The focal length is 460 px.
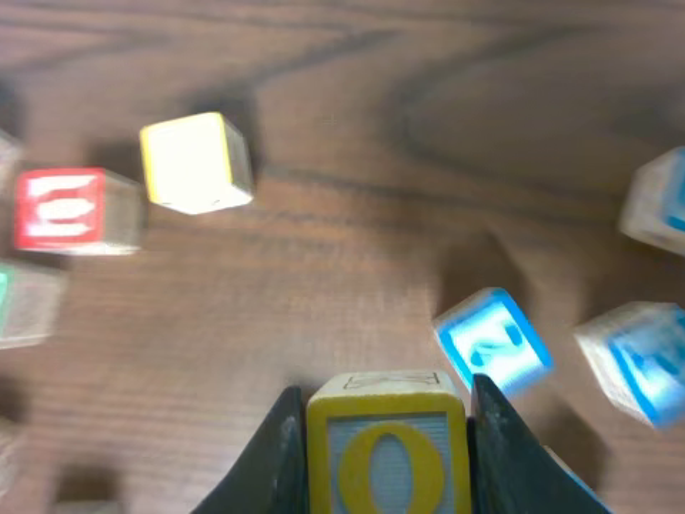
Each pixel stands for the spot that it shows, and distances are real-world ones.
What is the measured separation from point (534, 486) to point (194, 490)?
0.597ft

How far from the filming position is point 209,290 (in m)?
0.207

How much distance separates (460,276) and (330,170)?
73 mm

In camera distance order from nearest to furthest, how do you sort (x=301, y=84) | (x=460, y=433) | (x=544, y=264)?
(x=460, y=433) < (x=544, y=264) < (x=301, y=84)

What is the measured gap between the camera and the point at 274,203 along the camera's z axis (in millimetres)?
206

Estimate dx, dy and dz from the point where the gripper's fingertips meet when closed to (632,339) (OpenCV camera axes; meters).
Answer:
(0.094, -0.006, 0.058)

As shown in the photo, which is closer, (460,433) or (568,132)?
(460,433)

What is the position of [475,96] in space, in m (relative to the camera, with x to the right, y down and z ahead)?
(0.059, -0.071, 0.199)

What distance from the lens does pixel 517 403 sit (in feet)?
0.610

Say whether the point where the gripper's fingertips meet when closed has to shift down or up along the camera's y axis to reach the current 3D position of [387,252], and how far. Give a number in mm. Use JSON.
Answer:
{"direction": "up", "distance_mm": 37}

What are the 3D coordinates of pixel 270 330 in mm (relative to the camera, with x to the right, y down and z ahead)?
(-30, 31, 202)

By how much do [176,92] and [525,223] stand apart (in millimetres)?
168

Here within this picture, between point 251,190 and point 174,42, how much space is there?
82mm

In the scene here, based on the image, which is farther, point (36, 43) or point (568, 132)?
point (36, 43)

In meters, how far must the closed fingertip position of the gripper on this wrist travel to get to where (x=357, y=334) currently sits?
0.102

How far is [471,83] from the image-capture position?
0.654 feet

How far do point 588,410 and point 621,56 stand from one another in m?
0.152

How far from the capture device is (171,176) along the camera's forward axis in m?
0.180

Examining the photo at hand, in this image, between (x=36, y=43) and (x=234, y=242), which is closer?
(x=234, y=242)

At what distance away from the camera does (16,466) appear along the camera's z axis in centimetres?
21.1

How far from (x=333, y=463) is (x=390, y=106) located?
16.1cm

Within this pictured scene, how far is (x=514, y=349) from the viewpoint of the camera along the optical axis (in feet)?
0.520

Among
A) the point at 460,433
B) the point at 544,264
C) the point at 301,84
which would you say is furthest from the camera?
the point at 301,84

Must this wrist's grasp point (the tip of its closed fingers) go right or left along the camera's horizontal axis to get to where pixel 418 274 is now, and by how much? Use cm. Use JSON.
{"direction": "right", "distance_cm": 2.6}

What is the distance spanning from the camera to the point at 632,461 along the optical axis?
0.178m

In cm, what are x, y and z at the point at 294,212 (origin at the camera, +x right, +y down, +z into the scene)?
(-2.0, -2.0, 20.5)

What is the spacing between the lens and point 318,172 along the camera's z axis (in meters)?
0.205
